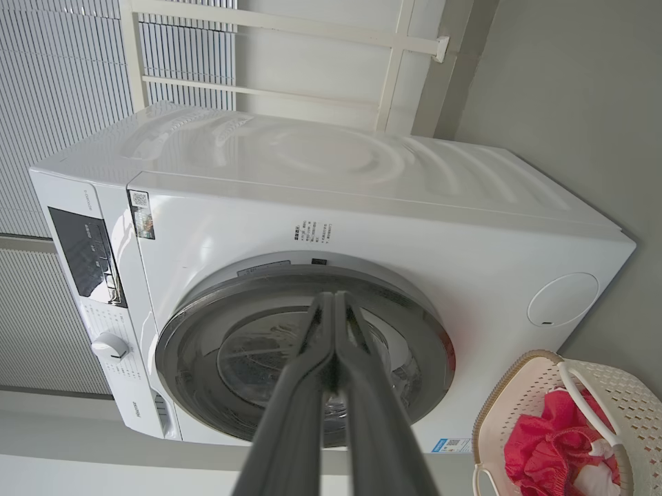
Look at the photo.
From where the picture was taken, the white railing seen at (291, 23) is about 987 mm away.
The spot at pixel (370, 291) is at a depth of 420 mm.
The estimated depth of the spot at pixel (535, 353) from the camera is 470 mm.
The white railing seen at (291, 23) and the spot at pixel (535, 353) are 1037 mm apart.
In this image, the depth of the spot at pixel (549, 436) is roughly 452 mm.
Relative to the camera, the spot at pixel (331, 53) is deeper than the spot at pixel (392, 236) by 645 mm.
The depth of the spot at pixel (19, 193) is 1328 mm.
